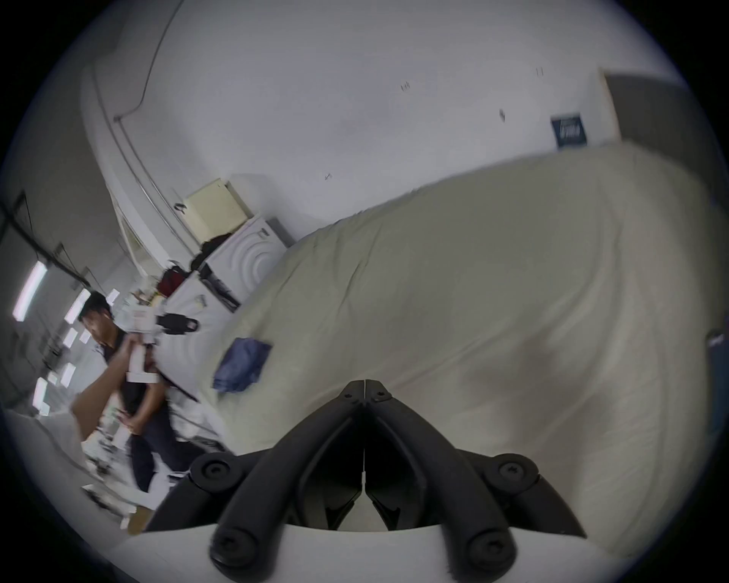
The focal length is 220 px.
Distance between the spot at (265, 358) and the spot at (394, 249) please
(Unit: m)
About 0.47 metres.
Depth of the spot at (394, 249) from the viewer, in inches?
Its depth is about 23 inches.
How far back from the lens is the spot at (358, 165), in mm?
Somewhere near 1036 millimetres.
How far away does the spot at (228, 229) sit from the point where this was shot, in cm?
Depth: 139 centimetres.
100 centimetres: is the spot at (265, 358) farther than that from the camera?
No
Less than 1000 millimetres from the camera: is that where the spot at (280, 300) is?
Yes
